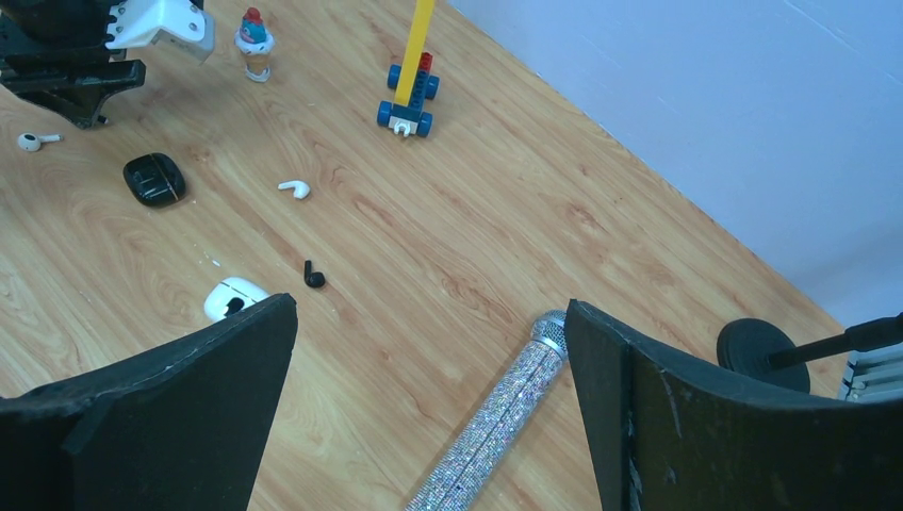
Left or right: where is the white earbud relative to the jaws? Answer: left
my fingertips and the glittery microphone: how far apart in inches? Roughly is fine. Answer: 11 inches
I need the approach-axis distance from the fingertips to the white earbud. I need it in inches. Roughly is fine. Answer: 10 inches
